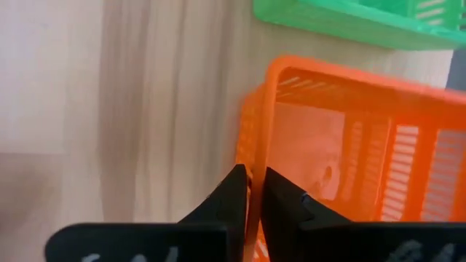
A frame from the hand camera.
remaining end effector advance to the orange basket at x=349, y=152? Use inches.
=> The forward distance from the fingertips along the gripper's pointing direction to the orange basket at x=349, y=152 is 3.1 in.
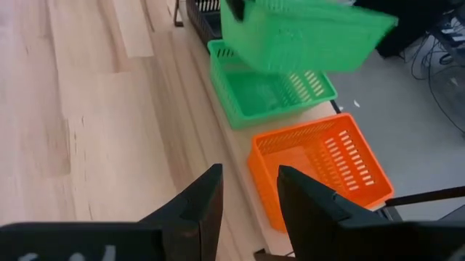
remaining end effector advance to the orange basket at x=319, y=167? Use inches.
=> The forward distance from the fingertips along the gripper's pointing direction to the orange basket at x=319, y=167 is 7.8 in.
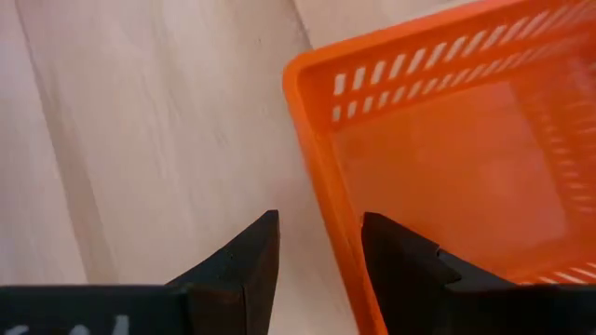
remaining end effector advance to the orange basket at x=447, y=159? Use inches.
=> The forward distance from the fingertips along the gripper's pointing direction to the orange basket at x=447, y=159 is 1.6 in.
